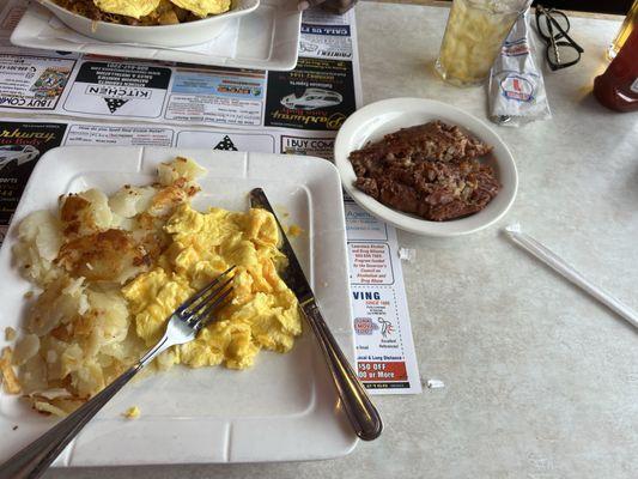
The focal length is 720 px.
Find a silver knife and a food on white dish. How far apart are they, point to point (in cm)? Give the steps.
Silver knife: pixel (324, 337), depth ≈ 56.1 cm
Food on white dish: pixel (141, 287), depth ≈ 58.0 cm
Difference in the image plane ≈ 15.1 cm
Depth difference = 58.0 − 56.1 = 1.9 cm
Straight-line distance = √(difference in the image plane² + depth difference²) = √(15.1² + 1.9²) = 15.2 cm
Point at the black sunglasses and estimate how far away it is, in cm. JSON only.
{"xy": [557, 38], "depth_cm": 88.8}
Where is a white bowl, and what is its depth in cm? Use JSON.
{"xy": [408, 117], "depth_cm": 75.7}
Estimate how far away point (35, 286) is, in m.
0.570
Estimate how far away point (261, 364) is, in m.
0.563
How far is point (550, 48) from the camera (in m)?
0.884
